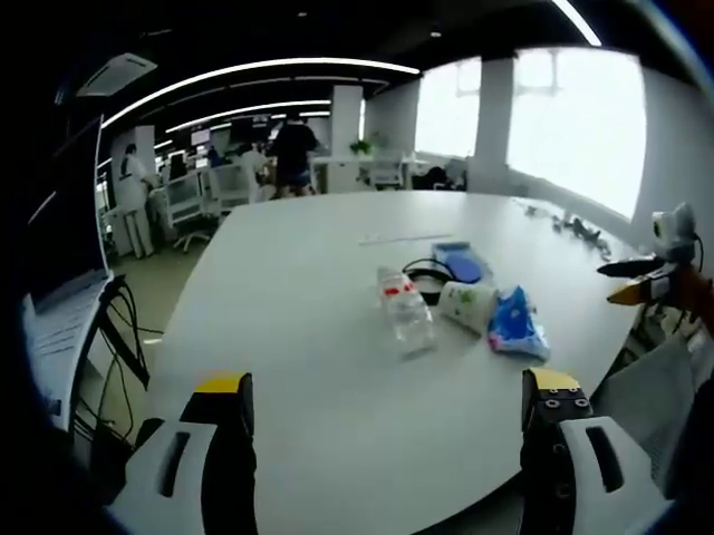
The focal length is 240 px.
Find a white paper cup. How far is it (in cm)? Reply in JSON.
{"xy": [466, 303], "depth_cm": 33.4}
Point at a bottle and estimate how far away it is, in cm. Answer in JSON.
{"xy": [407, 312], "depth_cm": 32.9}
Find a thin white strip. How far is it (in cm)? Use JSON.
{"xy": [296, 103], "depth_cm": 447.3}
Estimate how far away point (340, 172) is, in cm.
304.8
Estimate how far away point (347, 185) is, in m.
3.174
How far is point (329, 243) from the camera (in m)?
0.597
